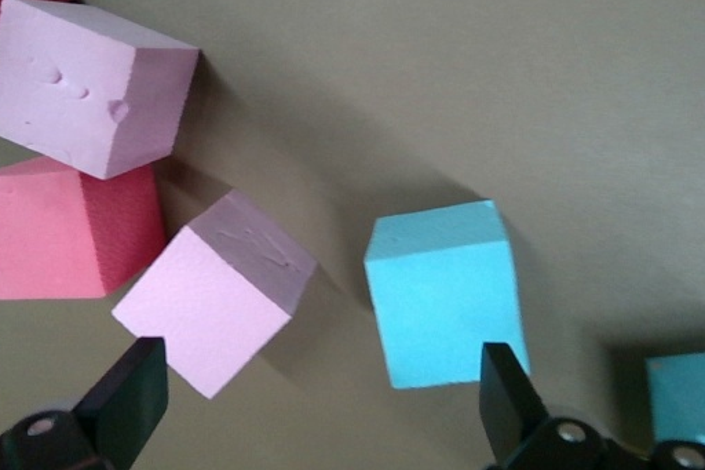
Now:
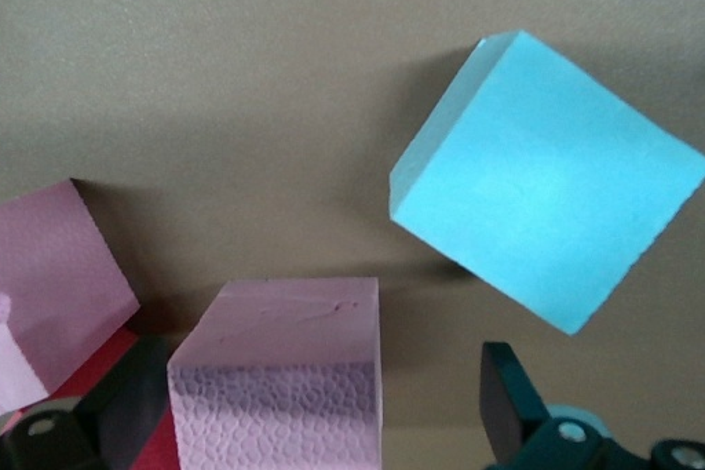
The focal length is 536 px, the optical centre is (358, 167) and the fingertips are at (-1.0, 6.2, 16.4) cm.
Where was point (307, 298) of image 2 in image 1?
[274, 243]
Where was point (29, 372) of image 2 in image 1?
[105, 160]
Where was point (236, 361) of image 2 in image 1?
[220, 252]
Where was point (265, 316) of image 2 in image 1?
[246, 236]
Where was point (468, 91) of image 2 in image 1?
[460, 238]
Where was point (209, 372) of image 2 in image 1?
[203, 247]
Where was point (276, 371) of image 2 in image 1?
[239, 277]
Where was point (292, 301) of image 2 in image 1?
[265, 237]
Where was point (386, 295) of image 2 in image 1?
[315, 278]
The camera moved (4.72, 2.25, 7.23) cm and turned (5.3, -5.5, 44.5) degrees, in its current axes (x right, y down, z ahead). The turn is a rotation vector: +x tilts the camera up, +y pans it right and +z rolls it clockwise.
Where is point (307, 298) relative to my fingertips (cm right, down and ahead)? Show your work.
Same point in image 1: (274, 243)
Lens distortion: small
Without the rotation = (274, 243) rotated by (-5.3, 5.5, -44.5) degrees = (417, 308)
Disparity in x = 417 − 307 = 110 px
Pixels from centre = 417 − 358 = 59 px
Depth = (focal length × move right − pixels from centre × move ahead) / disparity = (536 × 4.72 − 59 × 7.23) / 110 = (2529.92 − 426.57) / 110 = 2103.35 / 110 = 19.1 cm
Right of the camera = (x − centre x) × depth / focal length = (307 − 358) × 19.1 / 536 = -1.8 cm
Down from the camera = (y − centre y) × depth / focal length = (298 − 167) × 19.1 / 536 = 4.7 cm
From the fingertips = (right, down, depth) − fingertips = (-1.8, 4.7, 19.1) − (-1.0, 6.2, 16.4) = (-0.8, -1.5, 2.7) cm
Between the fingers? no
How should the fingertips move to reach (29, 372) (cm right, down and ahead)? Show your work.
Same point in image 1: (105, 160)
Lens distortion: small
Without the rotation = (105, 160) rotated by (-5.3, 5.5, -44.5) degrees = (240, 362)
Disparity in x = 240 − 29 = 211 px
Pixels from centre = 240 − 358 = -118 px
Depth = (focal length × move right − pixels from centre × move ahead) / disparity = (536 × 4.72 − (-118) × 7.23) / 211 = (2529.92 − (-853.14)) / 211 = 3383.06 / 211 = 16.0 cm
Right of the camera = (x − centre x) × depth / focal length = (29 − 358) × 16.0 / 536 = -9.8 cm
Down from the camera = (y − centre y) × depth / focal length = (372 − 167) × 16.0 / 536 = 6.1 cm
From the fingertips = (right, down, depth) − fingertips = (-9.8, 6.1, 16.0) − (-1.0, 6.2, 16.4) = (-8.8, -0.1, -0.4) cm
Between the fingers? no
